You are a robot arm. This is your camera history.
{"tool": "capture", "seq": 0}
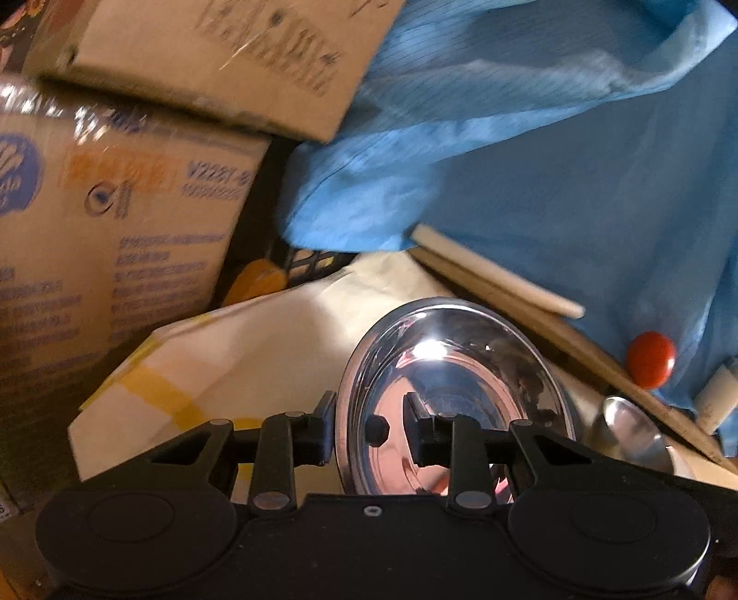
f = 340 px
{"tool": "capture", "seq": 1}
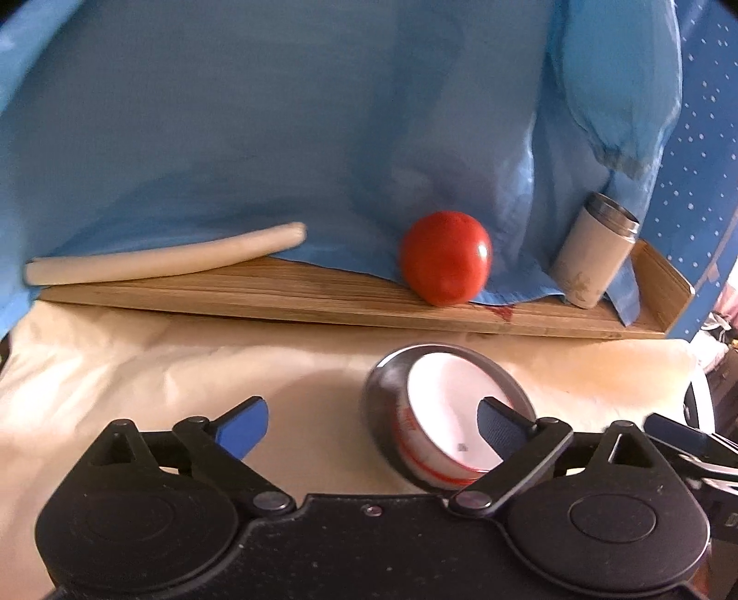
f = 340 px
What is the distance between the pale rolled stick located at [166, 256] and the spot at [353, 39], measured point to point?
20.1 cm
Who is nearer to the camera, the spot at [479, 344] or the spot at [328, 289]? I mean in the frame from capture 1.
The spot at [328, 289]
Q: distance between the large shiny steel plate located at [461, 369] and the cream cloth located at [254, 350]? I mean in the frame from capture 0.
12.9 cm
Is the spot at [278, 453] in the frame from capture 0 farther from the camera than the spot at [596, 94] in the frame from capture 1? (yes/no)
No
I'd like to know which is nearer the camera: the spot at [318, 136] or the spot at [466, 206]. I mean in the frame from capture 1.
The spot at [318, 136]
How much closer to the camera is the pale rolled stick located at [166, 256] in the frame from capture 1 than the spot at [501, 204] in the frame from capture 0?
15.4 cm
